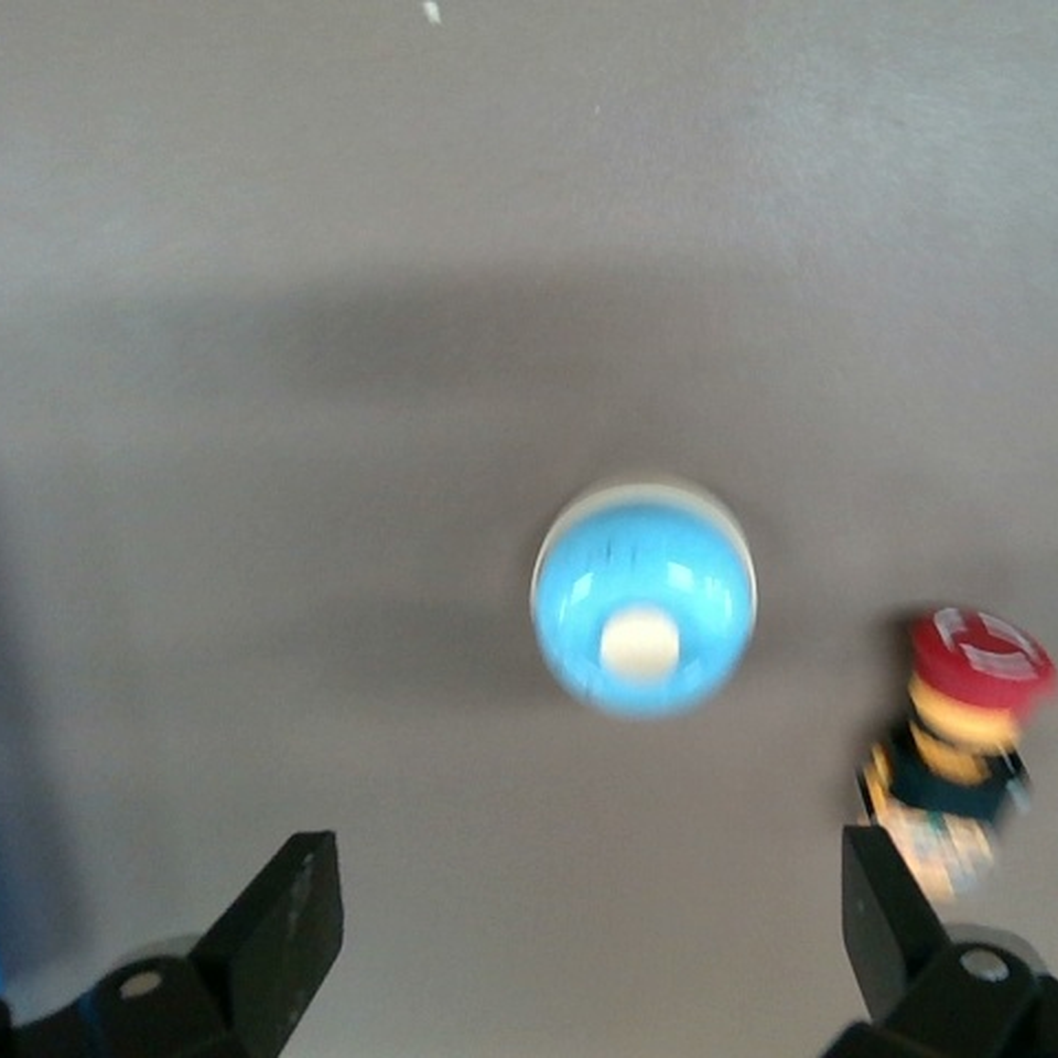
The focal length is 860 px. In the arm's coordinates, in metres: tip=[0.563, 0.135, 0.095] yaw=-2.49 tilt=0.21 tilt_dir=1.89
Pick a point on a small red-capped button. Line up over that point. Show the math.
Small red-capped button: at (977, 660)
Going straight down, the gripper lands at: (617, 691)
Offset right in the image ≈ 0.095 m
Offset up in the image ≈ 0.004 m
Image right, in the arm's axes = (cos(yaw), sin(yaw)) = (cos(-2.49), sin(-2.49)) = (-0.795, -0.606)
Image up, in the arm's axes = (-sin(yaw), cos(yaw)) = (0.606, -0.795)
Move = offset right * image right + offset up * image up = 0.095 * (-0.795, -0.606) + 0.004 * (0.606, -0.795) = (-0.073, -0.061) m
Goal = tip + move = (0.563, 0.135) + (-0.073, -0.061) = (0.490, 0.074) m
Length of the move = sqrt((-0.073)^2 + (-0.061)^2) = 0.095 m
Lined up already (within 0.02 m)? 0.095 >= 0.02, so no
